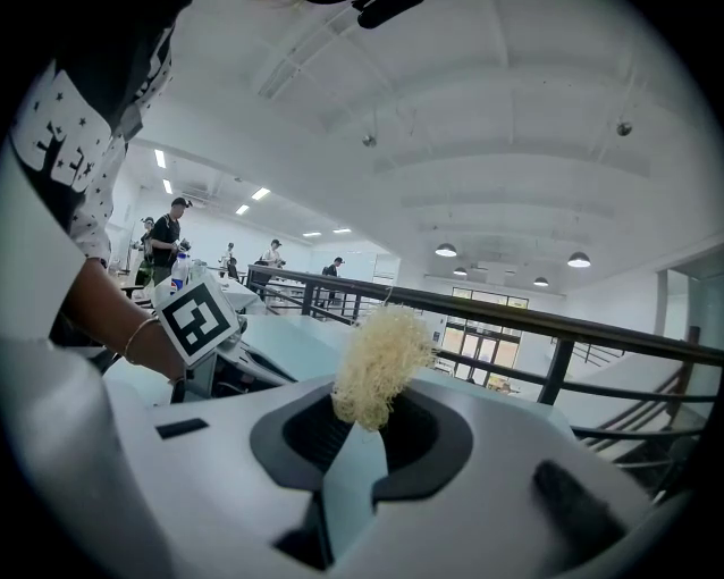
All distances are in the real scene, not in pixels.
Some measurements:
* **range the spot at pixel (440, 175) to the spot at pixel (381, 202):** 1.57 m
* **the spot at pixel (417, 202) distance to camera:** 4.23 m
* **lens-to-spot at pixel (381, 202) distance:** 4.12 m
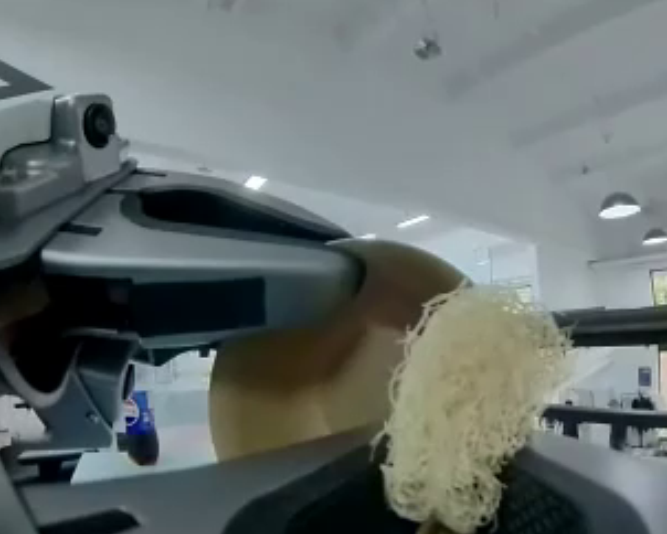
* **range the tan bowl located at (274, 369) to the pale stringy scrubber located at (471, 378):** 0.09 m
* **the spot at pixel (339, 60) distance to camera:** 3.12 m
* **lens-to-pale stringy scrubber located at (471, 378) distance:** 0.07 m
